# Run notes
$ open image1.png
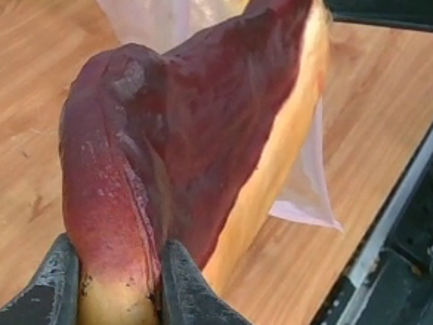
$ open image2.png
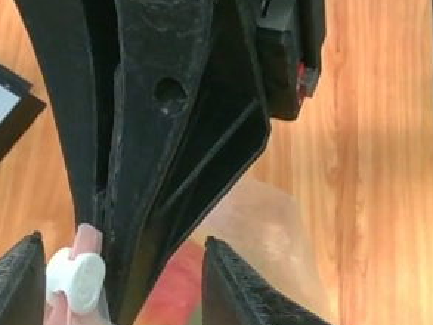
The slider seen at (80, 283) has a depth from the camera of 6.2 in.
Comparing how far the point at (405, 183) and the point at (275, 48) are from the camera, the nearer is the point at (275, 48).
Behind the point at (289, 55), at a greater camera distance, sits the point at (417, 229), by 12.0 in.
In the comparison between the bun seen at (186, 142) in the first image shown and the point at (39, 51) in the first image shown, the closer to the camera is the bun seen at (186, 142) in the first image shown.
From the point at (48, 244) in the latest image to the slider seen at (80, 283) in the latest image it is 14.0 in.
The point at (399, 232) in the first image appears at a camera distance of 21.5 in.
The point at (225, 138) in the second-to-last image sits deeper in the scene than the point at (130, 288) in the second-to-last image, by 2.8 in.
